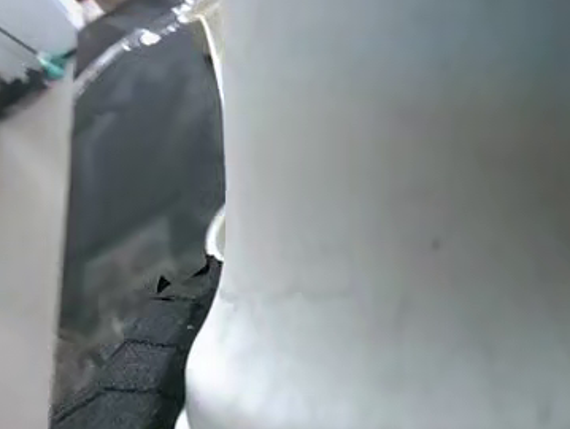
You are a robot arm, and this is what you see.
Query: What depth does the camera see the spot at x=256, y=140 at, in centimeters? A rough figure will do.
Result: roughly 6 centimeters
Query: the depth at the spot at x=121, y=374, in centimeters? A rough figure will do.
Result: roughly 7 centimeters
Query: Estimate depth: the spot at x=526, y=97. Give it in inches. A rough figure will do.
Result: roughly 2 inches
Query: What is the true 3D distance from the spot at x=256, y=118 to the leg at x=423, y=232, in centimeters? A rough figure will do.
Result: roughly 2 centimeters
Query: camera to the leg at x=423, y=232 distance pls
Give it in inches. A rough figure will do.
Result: roughly 2 inches
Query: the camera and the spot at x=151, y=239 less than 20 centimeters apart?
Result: no
